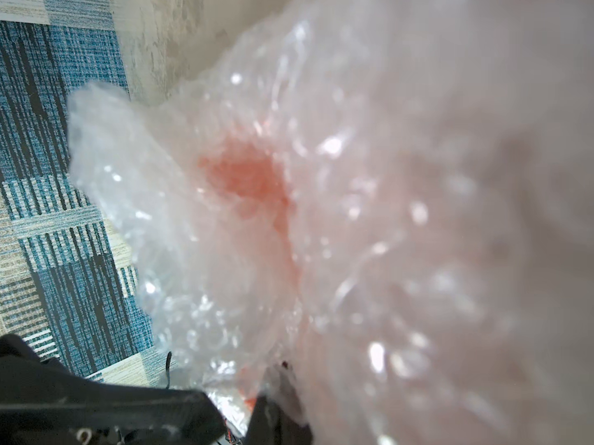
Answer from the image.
Operator: What's the z-distance of point <92, 53> from the camera? [cm] Tell me briefly.
Robot: 53.6 cm.
Operator: depth from camera for point <8, 304>
[cm] Tell me briefly.
Robot: Estimated at 51.1 cm.
Operator: What's nearer the camera in this picture, point <62, 185> or point <111, 389>? Tell me briefly.
Robot: Point <111, 389> is in front.
Operator: What distance is point <68, 205> from the camera at? [cm] Tell me briefly.
Robot: Its depth is about 54.6 cm.
Operator: Find the depth of point <33, 103>. [cm] Tell me briefly.
Robot: I'd say 49.1 cm.
